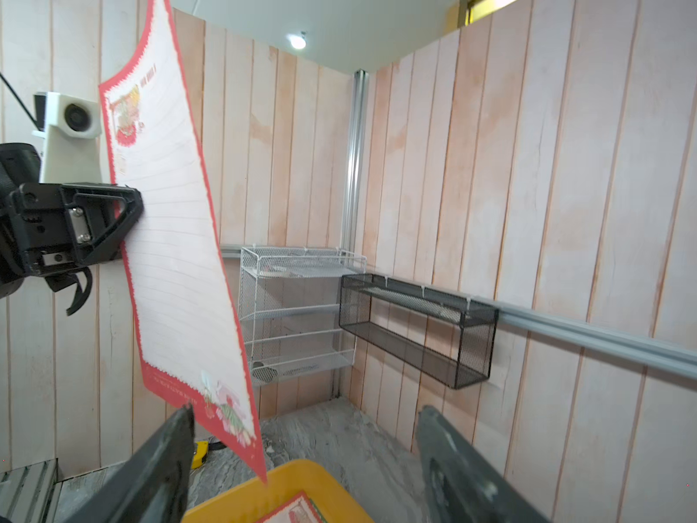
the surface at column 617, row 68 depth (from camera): 0.52 meters
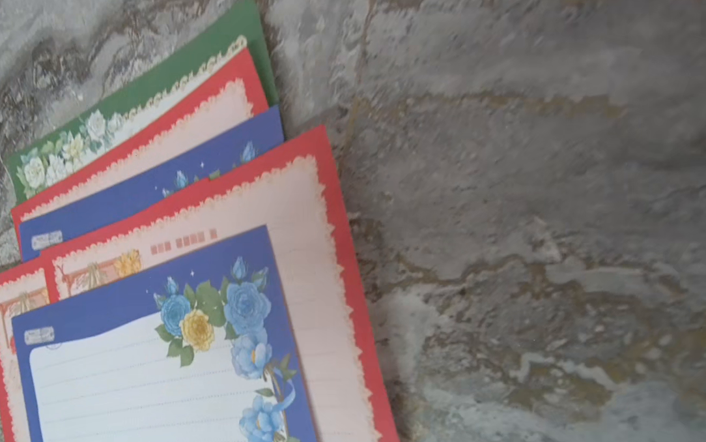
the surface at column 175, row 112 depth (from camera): 0.19 meters
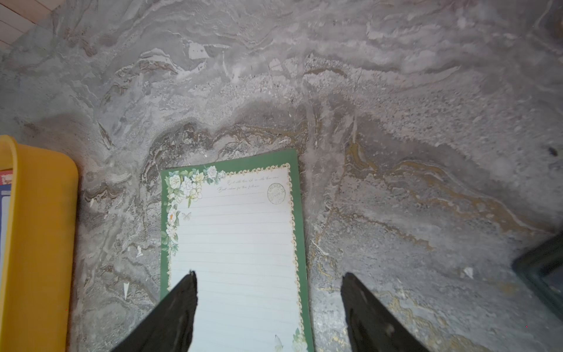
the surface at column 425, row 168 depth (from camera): 0.15 meters
